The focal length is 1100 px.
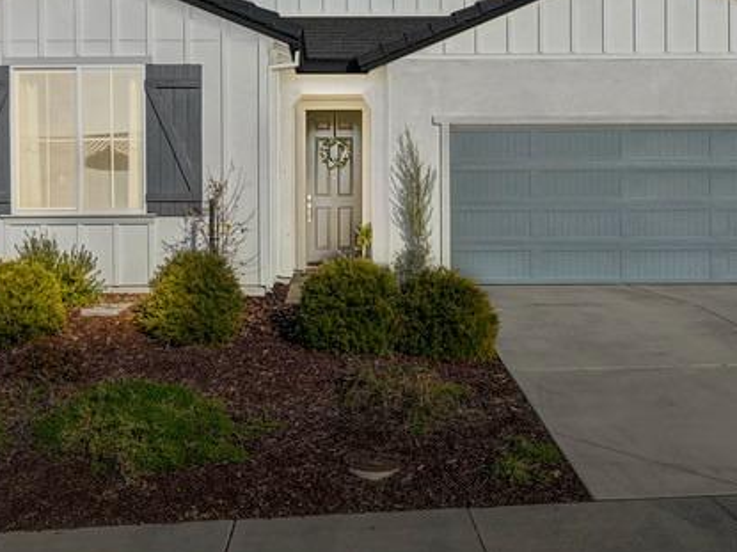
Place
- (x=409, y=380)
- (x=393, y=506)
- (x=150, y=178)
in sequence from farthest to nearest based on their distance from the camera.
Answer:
(x=150, y=178) → (x=409, y=380) → (x=393, y=506)

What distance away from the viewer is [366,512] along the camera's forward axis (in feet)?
21.8

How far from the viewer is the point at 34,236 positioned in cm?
1226

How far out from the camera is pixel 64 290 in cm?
1113

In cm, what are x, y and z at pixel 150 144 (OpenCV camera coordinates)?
(-247, -149, 1228)

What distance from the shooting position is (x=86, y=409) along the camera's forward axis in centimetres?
809

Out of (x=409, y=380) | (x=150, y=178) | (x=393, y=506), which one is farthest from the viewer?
(x=150, y=178)

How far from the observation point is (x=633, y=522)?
248 inches

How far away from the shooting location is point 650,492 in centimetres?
682

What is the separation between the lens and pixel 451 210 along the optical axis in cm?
1428

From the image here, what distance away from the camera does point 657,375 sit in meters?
9.54

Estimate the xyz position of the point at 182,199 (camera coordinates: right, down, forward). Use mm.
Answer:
(-2098, -862, 12262)

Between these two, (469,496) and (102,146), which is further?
(102,146)

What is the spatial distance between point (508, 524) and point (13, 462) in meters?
3.37

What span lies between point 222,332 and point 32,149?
381 cm

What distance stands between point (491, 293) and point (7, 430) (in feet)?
23.2

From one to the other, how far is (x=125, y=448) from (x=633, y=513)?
325 centimetres

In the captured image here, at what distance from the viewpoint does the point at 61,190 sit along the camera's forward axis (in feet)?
40.4

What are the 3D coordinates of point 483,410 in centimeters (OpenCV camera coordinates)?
(86, 101, 846)

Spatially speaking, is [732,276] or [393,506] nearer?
[393,506]

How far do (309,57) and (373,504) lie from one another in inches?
339

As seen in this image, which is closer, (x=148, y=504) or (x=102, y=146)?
(x=148, y=504)

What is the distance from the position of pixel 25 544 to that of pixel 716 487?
411 cm
